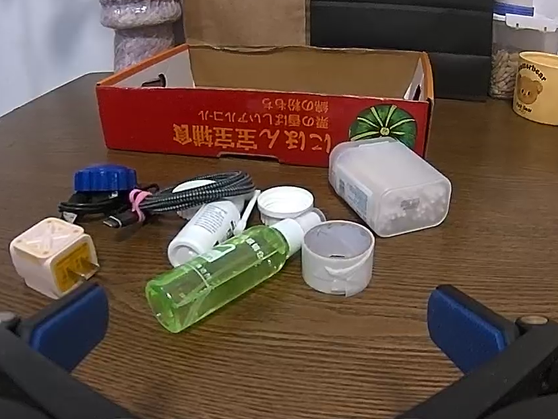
Prompt: Assuming they are the same real size, which would fill more of this camera's frame, the green bottle at pixel 182,295 or the yellow mug at pixel 552,87?
Response: the green bottle

Prompt: If a fog effect that thickens with distance were added to this image, which of the green bottle at pixel 182,295 or the yellow mug at pixel 552,87 would stay more clearly visible?
Response: the green bottle

Prompt: Would the yellow mug at pixel 552,87 have to move leftward in the picture to reach its centre?
Response: yes

Prompt: Would moving the gripper rightward in the image take it from the green bottle at pixel 182,295 toward the yellow mug at pixel 552,87?
Response: yes

